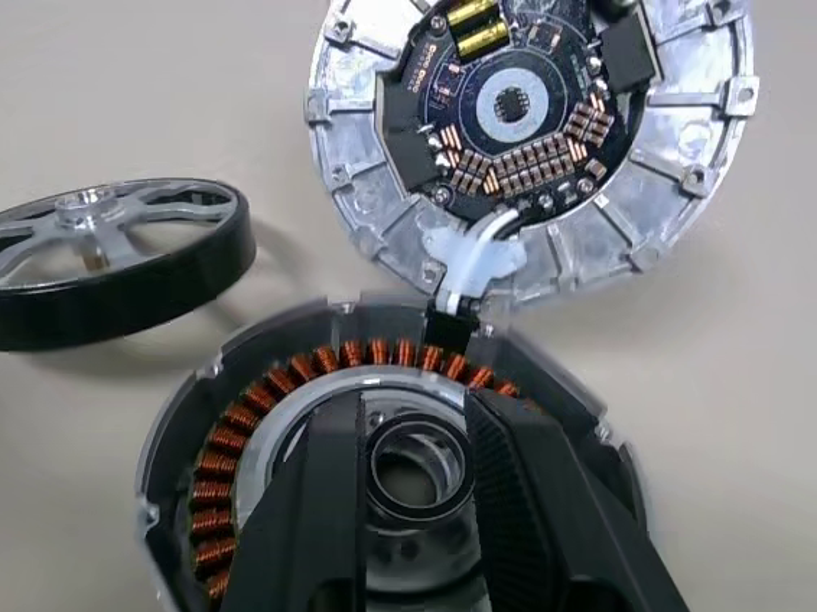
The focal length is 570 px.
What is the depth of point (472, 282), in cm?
13.2
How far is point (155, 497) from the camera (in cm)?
10.2
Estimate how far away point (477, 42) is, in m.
0.126
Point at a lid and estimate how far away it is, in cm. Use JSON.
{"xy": [517, 152], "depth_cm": 13.0}
